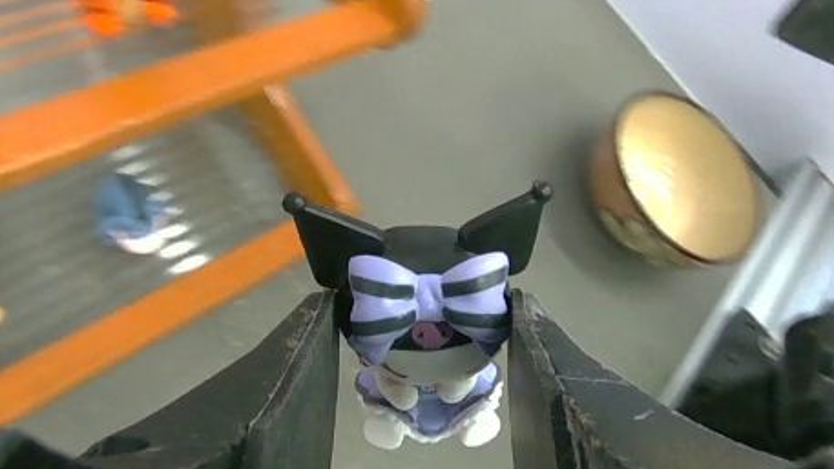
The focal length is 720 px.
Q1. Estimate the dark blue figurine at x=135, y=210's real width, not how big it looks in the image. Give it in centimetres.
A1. 3.4 cm

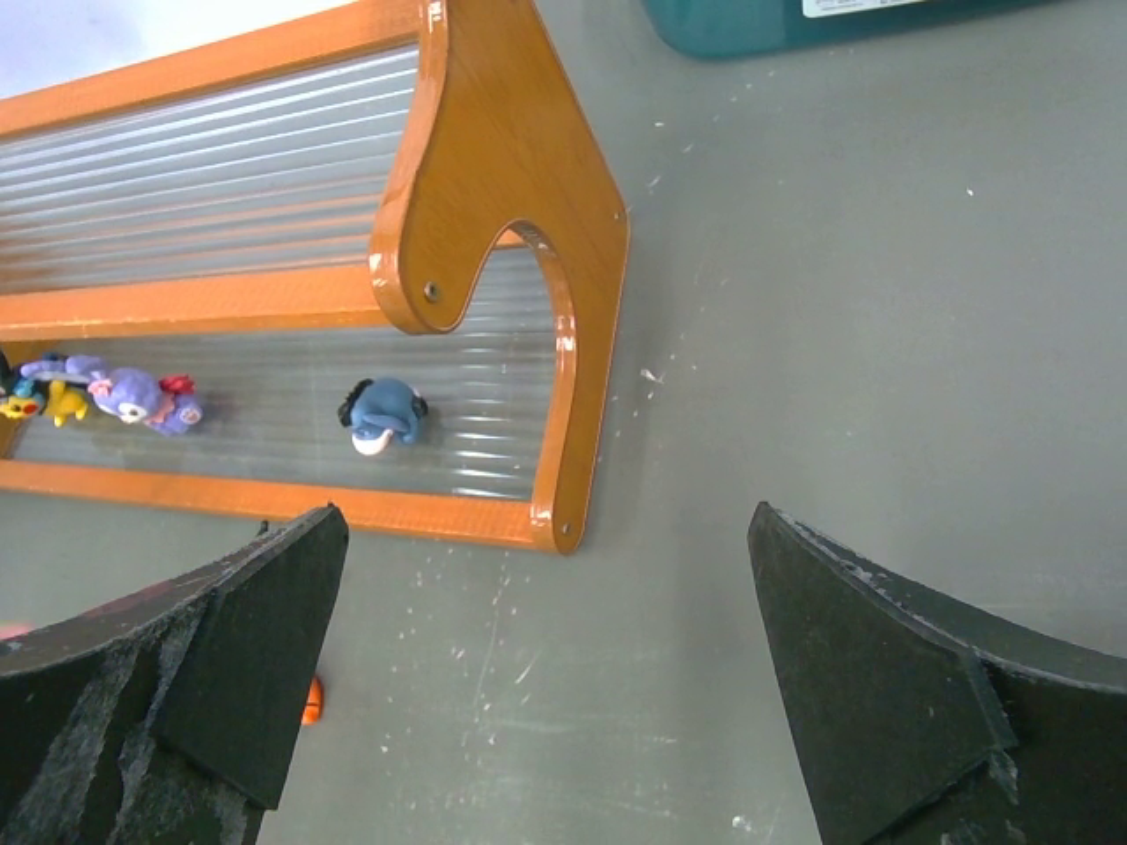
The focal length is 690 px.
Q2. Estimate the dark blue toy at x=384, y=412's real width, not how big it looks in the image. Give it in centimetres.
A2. 3.1 cm

